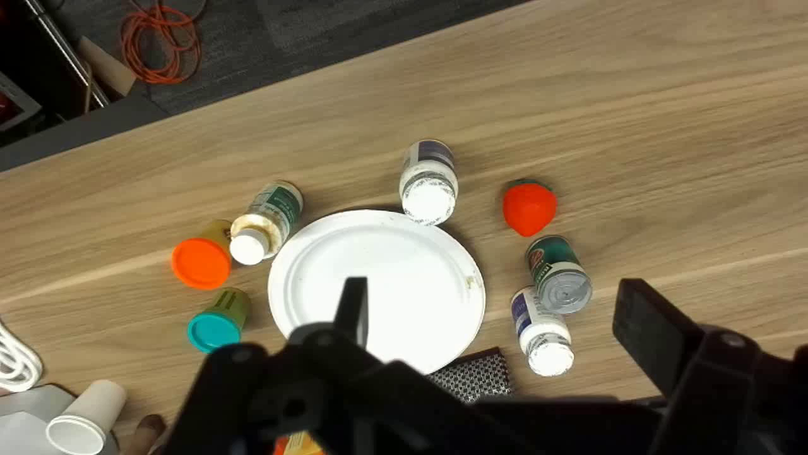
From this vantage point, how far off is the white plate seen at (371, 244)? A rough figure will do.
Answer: ~18 in
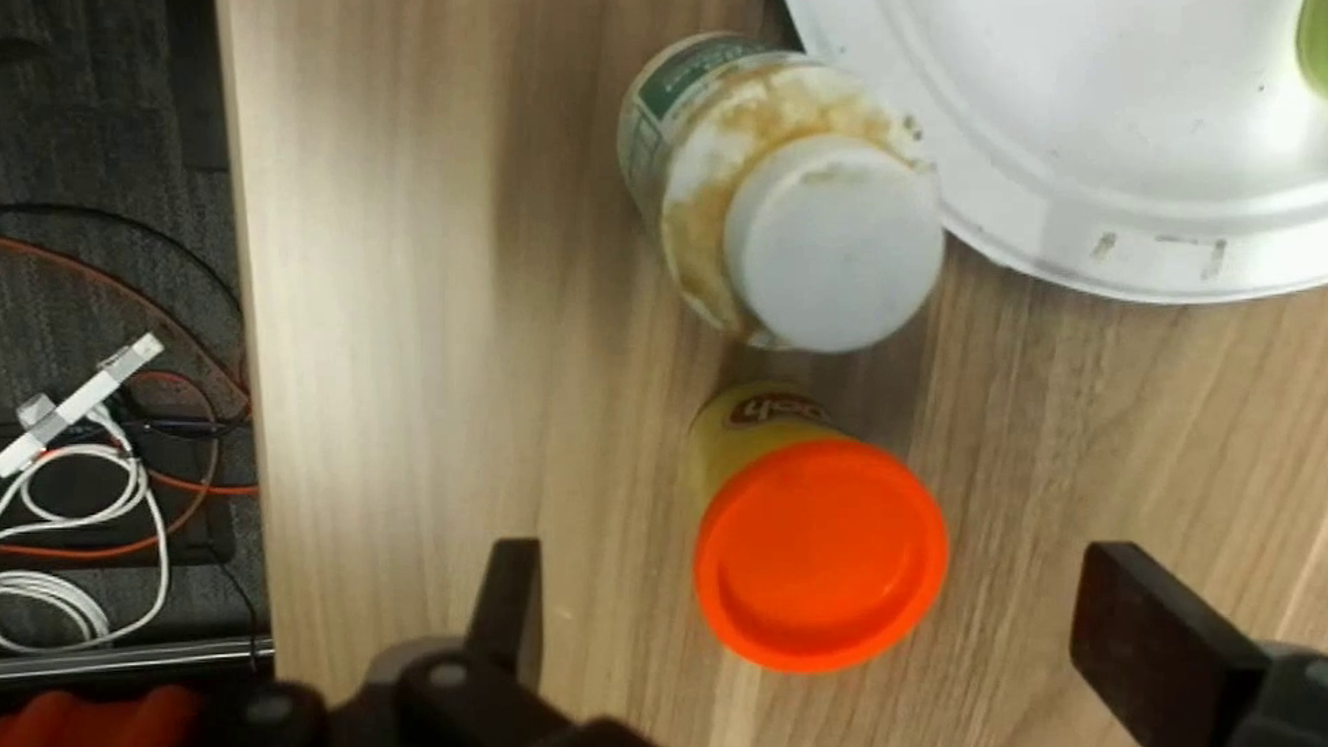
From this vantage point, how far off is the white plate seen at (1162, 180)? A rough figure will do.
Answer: ~9 in
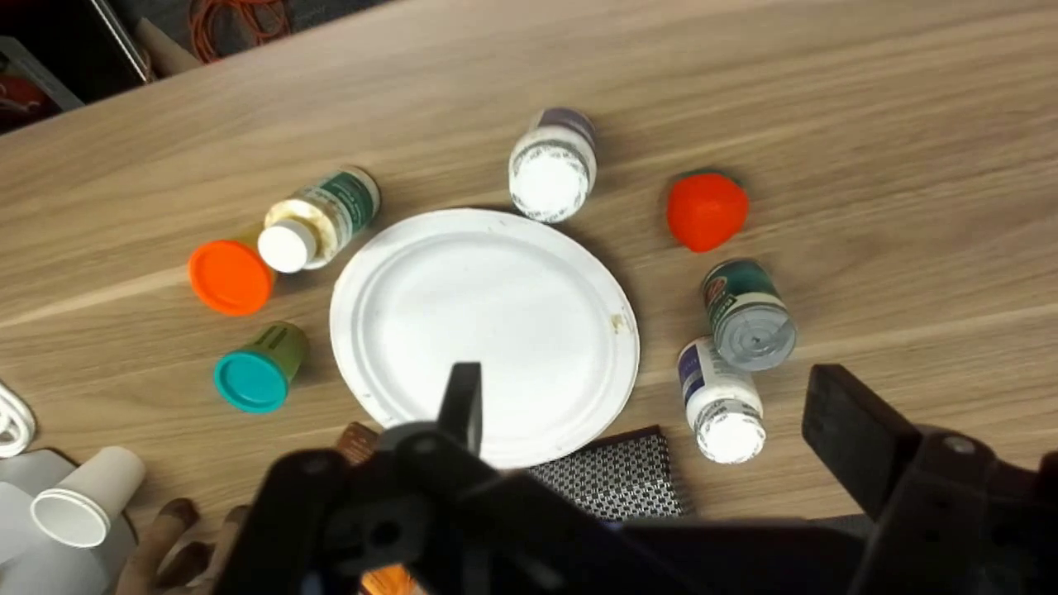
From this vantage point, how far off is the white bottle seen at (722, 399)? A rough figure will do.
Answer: ~14 in
